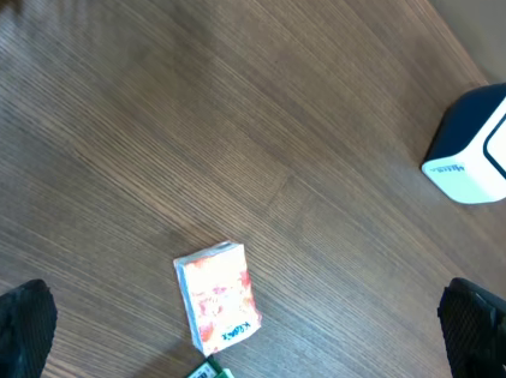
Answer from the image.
Q: Of the two objects the red packet and the white barcode scanner, which is shorter lengthwise in real life? Return JSON.
A: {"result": "red packet"}
Q: What 3D move in camera directions (left/right, up/down, forward/back) takes the white barcode scanner located at x=501, y=124 to the position of the red packet located at x=213, y=274? [m] Count right and up and forward as positive. Return JSON.
A: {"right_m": -0.282, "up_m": -0.123, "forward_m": -0.099}
